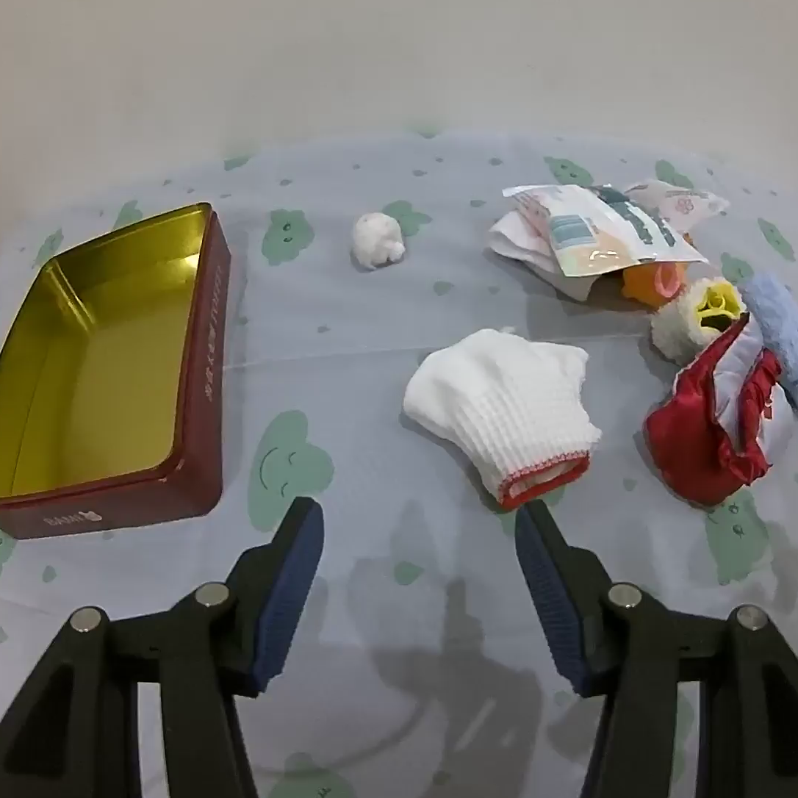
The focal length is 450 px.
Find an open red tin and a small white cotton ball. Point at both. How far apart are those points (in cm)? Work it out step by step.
Open red tin: at (95, 372), depth ≈ 28.7 cm
Small white cotton ball: at (378, 240), depth ≈ 30.5 cm
Offset across the image ≈ 24.0 cm
Depth offset = 30.5 - 28.7 = 1.8 cm
Distance = √(offset across the image² + depth offset²) = √(24.0² + 1.8²) = 24.1 cm
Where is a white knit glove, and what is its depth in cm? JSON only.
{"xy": [499, 407], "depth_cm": 21.9}
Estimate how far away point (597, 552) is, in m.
0.21
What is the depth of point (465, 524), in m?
0.22
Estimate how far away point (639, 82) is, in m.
0.36
